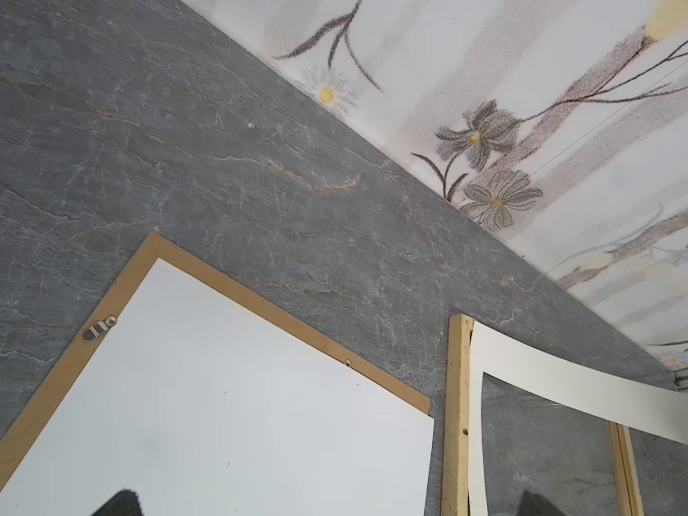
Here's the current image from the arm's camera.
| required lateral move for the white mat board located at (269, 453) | left |
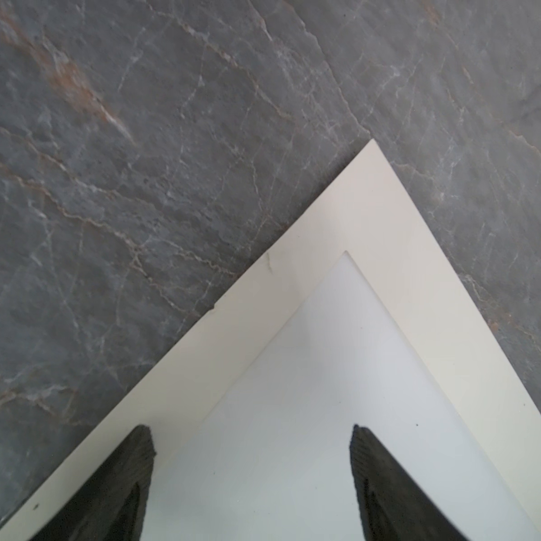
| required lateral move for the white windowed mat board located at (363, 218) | right |
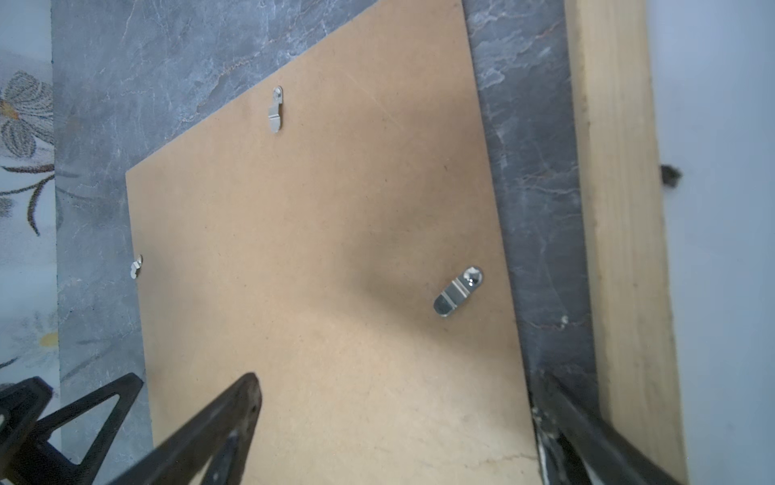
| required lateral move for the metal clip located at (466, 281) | right |
